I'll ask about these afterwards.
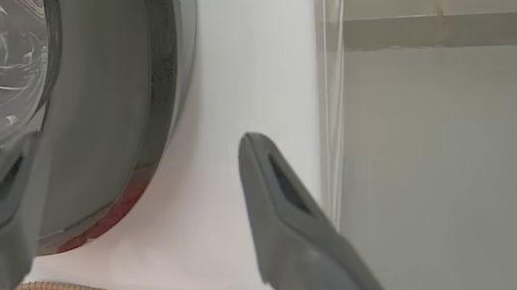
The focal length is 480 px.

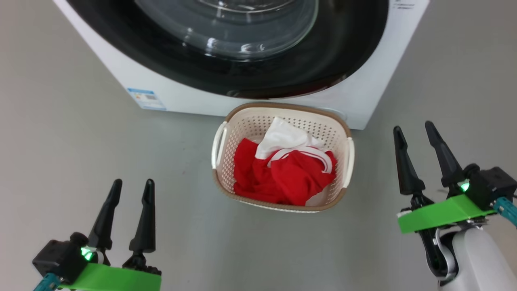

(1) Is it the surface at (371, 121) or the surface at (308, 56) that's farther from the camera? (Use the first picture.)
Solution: the surface at (371, 121)
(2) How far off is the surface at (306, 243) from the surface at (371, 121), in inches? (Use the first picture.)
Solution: 33.5 inches
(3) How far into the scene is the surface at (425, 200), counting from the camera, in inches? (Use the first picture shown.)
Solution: 29.5 inches
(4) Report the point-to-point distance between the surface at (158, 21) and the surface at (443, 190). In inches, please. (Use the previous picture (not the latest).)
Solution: 24.3 inches
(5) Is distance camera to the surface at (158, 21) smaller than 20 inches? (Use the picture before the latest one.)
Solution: yes
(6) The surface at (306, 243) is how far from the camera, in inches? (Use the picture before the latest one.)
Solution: 3.3 inches
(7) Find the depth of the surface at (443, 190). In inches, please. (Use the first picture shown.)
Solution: 30.2 inches
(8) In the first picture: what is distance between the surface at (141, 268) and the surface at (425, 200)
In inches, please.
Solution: 18.1 inches
